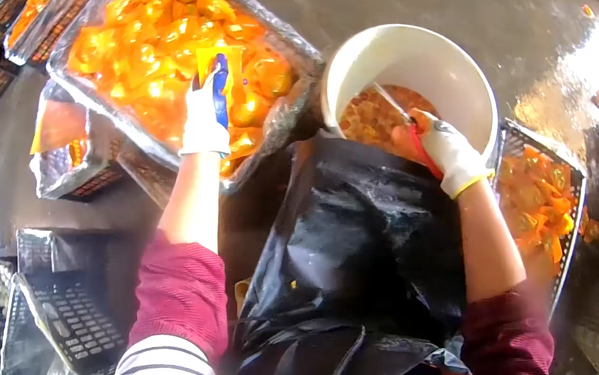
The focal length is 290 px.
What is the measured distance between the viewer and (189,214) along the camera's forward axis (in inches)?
12.85

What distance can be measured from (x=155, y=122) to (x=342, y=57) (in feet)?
1.166

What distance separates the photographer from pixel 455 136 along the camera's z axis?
350 millimetres

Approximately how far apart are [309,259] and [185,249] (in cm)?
15.8

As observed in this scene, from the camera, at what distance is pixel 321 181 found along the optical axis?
0.352 meters

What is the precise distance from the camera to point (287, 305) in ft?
1.186

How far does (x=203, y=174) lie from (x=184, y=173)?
0.024 metres

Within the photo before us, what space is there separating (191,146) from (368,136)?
1.492ft

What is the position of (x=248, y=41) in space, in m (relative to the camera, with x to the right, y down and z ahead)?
(-0.096, -0.294, 0.528)

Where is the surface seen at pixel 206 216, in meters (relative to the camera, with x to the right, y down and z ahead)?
(-0.114, 0.034, 0.345)

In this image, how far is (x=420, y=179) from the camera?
0.361 metres

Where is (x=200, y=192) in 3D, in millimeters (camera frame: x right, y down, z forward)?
(-123, 5, 348)

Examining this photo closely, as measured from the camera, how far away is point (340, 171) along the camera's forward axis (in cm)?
35.7

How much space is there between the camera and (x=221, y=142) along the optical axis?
38.9cm

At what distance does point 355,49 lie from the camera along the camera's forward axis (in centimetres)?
49.7

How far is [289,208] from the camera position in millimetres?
370
